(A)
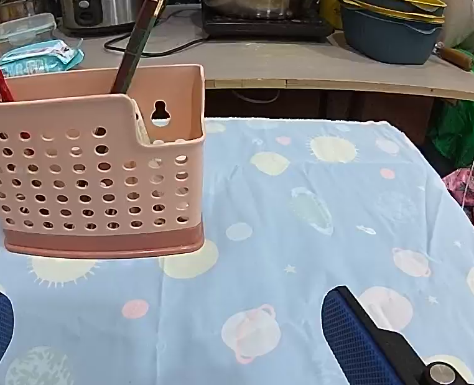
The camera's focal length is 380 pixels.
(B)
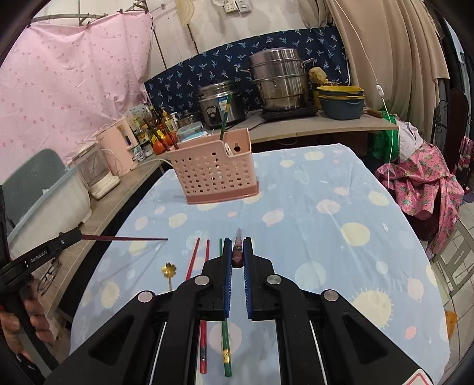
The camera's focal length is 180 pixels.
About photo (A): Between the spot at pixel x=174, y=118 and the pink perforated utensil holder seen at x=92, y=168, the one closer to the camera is the pink perforated utensil holder seen at x=92, y=168.
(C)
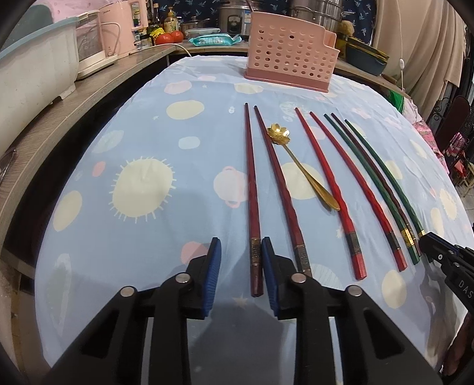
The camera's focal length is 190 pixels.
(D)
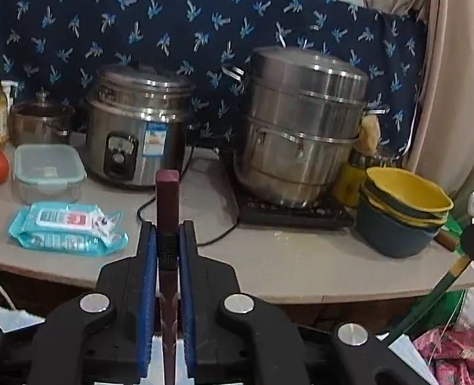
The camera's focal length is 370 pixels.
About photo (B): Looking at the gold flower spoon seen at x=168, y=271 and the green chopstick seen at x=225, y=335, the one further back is the gold flower spoon.
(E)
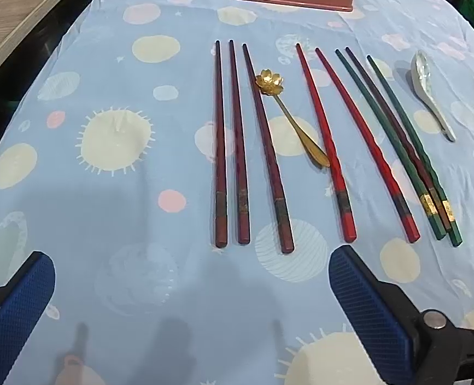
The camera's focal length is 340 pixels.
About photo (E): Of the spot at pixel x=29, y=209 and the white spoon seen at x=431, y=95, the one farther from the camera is the white spoon seen at x=431, y=95.
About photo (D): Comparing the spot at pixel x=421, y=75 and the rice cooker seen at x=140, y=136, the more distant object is the spot at pixel x=421, y=75.
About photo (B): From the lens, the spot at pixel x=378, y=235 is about 23.7 centimeters away.
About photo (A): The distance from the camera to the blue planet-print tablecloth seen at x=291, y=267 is 31.5 centimeters.
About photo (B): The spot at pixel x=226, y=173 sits 39.5 centimeters from the camera.
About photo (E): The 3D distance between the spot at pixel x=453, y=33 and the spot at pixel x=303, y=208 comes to 46.9 centimeters.
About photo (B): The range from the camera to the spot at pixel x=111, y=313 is 23.0 centimeters.
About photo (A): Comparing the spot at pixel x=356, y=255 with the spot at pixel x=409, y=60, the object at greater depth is the spot at pixel x=409, y=60.
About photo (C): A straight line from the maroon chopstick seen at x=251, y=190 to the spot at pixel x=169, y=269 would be 8.9 centimeters long.
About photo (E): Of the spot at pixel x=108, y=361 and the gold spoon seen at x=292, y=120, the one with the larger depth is the gold spoon seen at x=292, y=120.
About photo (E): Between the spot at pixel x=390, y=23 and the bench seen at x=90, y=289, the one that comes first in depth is the bench seen at x=90, y=289.
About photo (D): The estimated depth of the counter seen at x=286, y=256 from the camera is 71.7 centimeters.
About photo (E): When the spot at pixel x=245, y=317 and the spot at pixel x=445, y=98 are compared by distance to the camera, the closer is the spot at pixel x=245, y=317.
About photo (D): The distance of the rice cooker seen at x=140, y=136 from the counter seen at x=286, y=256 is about 38.6 centimeters.
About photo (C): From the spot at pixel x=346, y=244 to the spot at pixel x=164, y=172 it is 16.8 centimeters.
